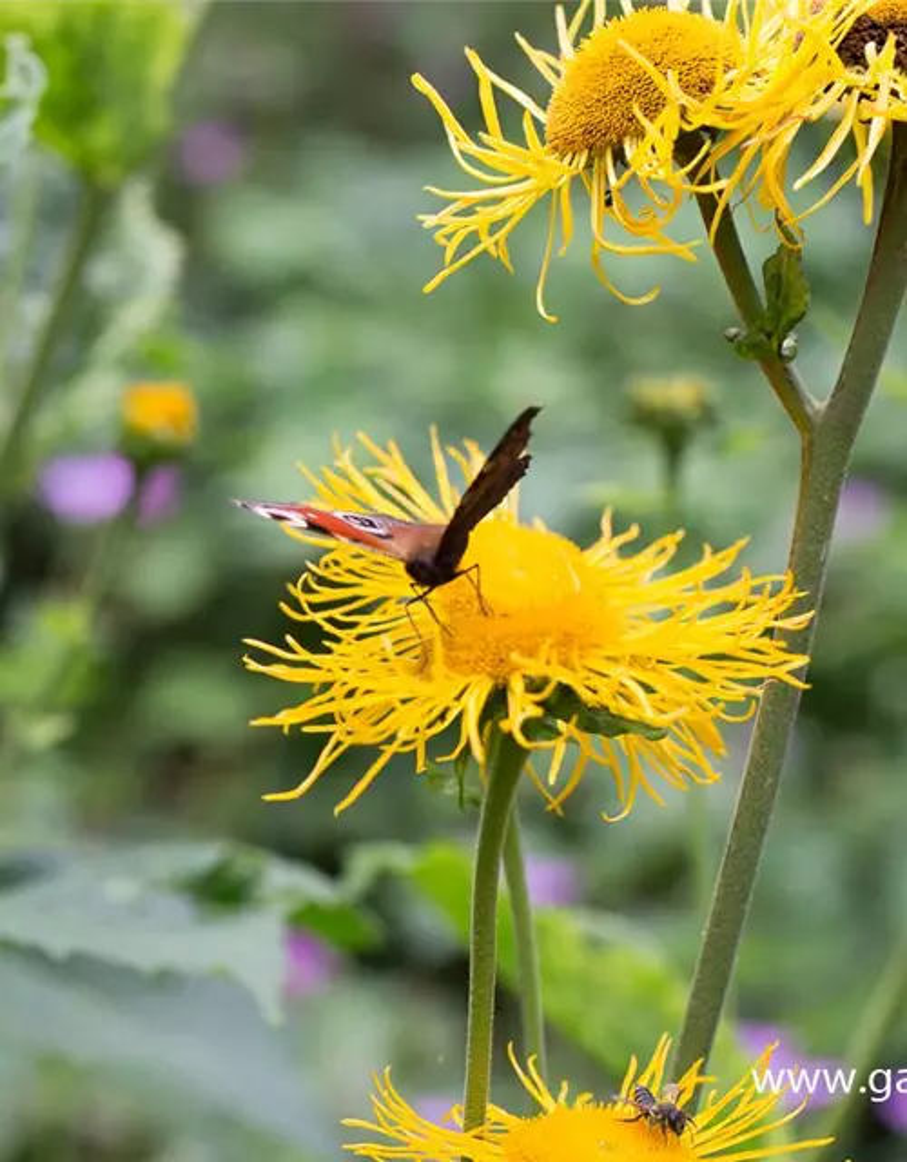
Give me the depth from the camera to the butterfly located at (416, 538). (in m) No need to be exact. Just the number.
0.40
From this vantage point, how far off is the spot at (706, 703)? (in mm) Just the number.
403
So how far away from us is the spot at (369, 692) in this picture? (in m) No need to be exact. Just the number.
0.41
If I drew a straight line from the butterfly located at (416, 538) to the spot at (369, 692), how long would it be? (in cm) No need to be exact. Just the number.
3
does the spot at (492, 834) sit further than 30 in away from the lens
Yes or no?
No
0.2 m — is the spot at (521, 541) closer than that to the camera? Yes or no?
No
